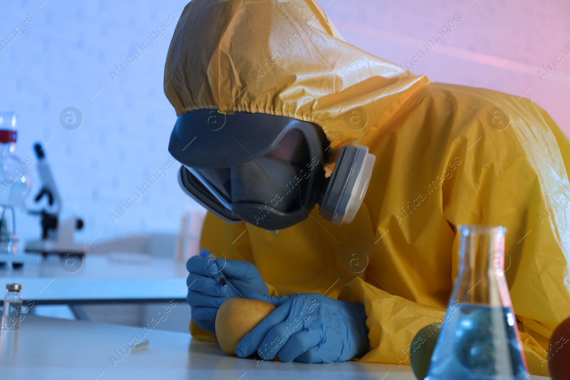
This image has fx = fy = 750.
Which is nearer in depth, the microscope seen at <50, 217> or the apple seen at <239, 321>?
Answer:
Closer: the apple
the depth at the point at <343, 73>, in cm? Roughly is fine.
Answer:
Around 95 centimetres.
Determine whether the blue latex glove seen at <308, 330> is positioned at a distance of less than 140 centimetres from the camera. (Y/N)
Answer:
Y
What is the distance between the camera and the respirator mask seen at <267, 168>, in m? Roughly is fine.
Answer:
The respirator mask seen at <267, 168> sits about 0.91 metres away.
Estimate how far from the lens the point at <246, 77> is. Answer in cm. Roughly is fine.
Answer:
The camera is 89 centimetres from the point at <246, 77>.
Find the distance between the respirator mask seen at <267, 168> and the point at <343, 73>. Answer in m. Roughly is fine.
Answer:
Around 0.16 metres.
